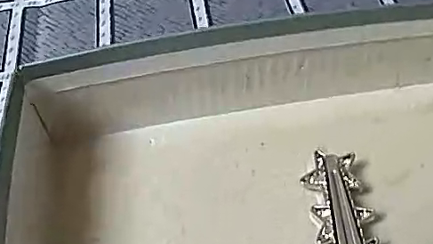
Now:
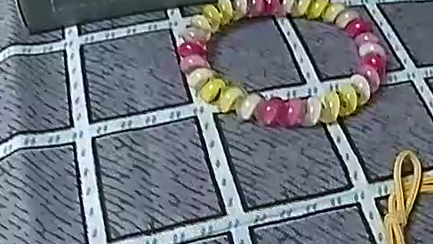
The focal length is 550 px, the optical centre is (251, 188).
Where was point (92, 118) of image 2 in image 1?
out of view
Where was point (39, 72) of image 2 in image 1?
out of view
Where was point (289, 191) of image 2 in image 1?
out of view
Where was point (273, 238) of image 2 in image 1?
out of view
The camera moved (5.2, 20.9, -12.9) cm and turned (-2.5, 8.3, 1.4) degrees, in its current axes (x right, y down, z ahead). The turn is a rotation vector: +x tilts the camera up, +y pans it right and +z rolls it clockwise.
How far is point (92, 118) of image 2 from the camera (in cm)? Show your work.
Match in image 1: out of view, so can't triangulate
Estimated depth ≈ 17.1 cm
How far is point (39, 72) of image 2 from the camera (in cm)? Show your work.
Match in image 1: out of view, so can't triangulate
Estimated depth ≈ 17.9 cm
